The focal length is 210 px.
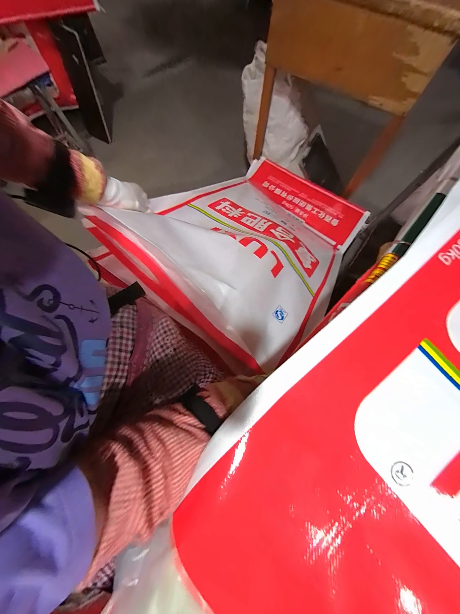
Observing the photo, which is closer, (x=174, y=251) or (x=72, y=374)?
(x=72, y=374)

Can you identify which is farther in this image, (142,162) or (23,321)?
(142,162)

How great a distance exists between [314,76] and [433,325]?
974 mm

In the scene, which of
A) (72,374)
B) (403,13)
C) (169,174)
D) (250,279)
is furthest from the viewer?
(169,174)

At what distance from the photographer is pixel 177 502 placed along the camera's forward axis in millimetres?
206

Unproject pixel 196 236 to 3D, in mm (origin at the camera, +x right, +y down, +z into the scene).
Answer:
(-76, -158, 457)

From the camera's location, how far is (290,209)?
937mm

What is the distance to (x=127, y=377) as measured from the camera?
29.0 centimetres

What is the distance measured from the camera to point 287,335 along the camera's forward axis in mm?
465

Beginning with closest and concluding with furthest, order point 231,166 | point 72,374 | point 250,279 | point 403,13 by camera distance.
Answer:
point 72,374, point 250,279, point 403,13, point 231,166

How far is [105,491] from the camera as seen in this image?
7.26 inches

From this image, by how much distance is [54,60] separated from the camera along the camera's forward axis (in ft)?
3.892

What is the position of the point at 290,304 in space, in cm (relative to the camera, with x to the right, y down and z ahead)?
(14.6, -0.6, 49.8)

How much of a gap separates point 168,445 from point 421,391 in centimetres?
28.2

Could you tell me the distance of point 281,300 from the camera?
1.595 ft

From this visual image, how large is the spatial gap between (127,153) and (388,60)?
2.000 metres

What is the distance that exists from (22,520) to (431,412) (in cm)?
35.9

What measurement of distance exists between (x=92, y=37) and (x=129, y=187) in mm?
1756

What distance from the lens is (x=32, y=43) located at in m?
1.063

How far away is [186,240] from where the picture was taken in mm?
433

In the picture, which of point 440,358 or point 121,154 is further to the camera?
point 121,154

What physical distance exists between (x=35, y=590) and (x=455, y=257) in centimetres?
49.2

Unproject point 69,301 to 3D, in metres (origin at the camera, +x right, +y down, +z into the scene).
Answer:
(-0.143, -0.005, 0.182)
